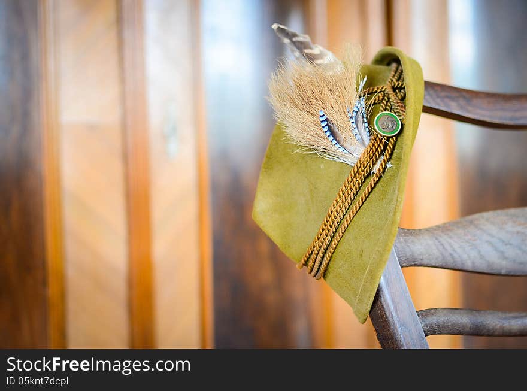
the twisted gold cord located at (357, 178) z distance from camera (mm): 566
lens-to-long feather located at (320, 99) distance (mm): 573
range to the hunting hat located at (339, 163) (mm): 597
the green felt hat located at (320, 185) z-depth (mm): 613
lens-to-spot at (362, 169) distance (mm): 561
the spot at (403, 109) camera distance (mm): 552
